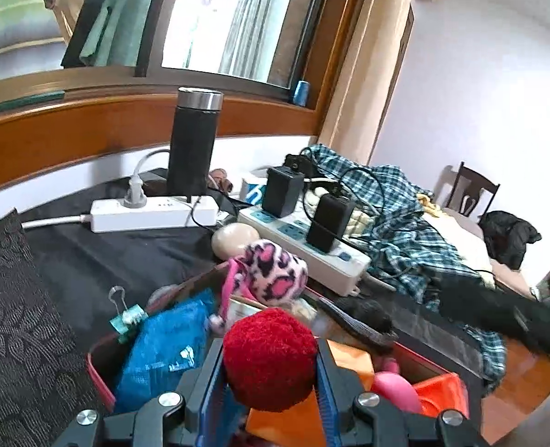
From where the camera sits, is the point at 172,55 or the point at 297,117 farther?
the point at 297,117

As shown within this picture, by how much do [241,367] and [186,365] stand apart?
0.152 ft

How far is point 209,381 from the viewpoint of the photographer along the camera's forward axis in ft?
0.267

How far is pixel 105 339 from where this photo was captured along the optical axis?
5.65 inches

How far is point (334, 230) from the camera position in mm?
339

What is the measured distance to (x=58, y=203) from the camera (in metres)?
0.372

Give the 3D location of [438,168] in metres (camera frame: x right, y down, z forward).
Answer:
(1.430, -0.545, 2.182)

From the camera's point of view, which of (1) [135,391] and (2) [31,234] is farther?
(2) [31,234]

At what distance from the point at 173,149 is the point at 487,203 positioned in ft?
8.321

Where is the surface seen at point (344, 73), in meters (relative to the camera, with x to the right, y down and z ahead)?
(0.292, -0.655, 1.070)

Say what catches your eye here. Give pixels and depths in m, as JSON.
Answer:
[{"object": "red-rimmed container", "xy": [97, 365], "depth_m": 0.134}, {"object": "red pompom", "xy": [269, 358], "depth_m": 0.092}]

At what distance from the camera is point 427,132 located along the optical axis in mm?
2149

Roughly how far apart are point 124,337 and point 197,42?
79.5 cm

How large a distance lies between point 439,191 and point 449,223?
1.641 metres

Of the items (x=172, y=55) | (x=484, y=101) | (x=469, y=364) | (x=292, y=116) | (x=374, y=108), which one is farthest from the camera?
(x=484, y=101)

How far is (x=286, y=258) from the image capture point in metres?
0.204

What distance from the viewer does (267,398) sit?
89 millimetres

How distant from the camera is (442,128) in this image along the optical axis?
2.070m
